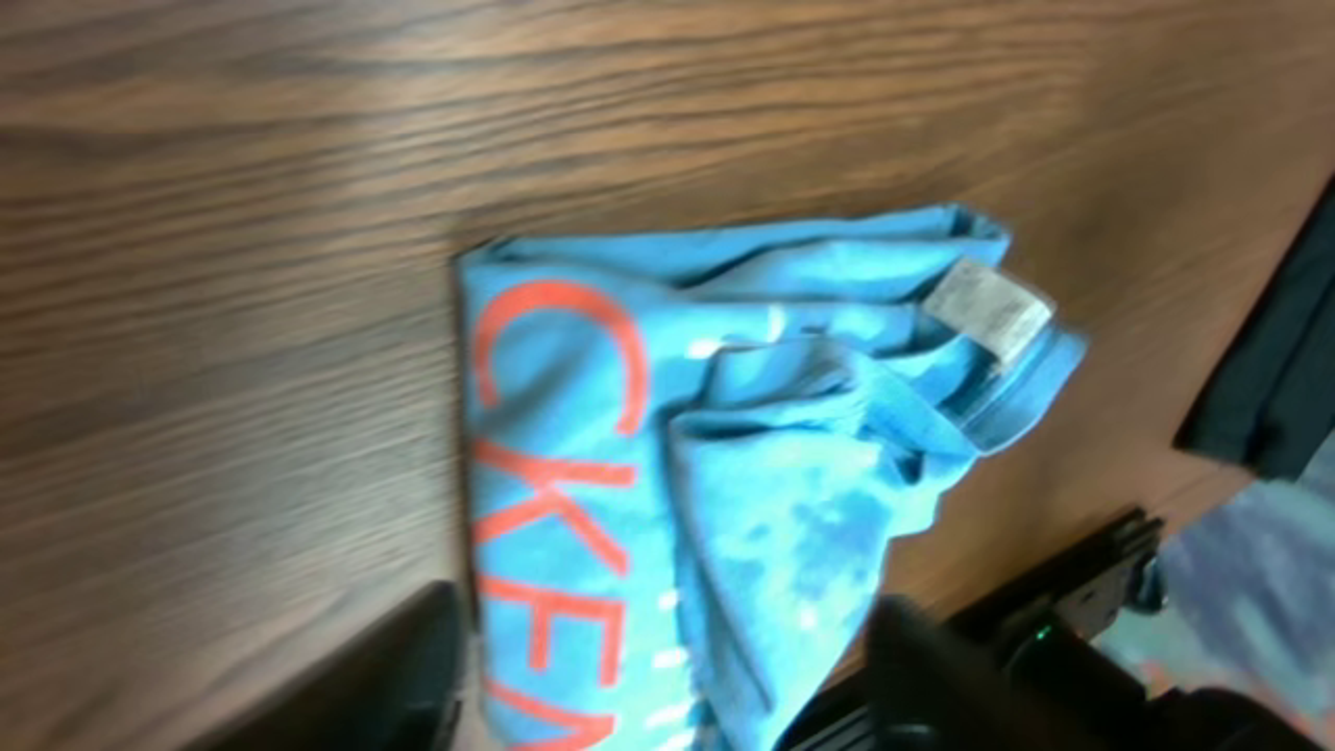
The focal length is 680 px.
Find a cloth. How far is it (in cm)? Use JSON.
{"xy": [735, 416], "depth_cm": 20.1}
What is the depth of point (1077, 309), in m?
0.361
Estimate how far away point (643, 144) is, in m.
0.218
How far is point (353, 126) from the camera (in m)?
0.180
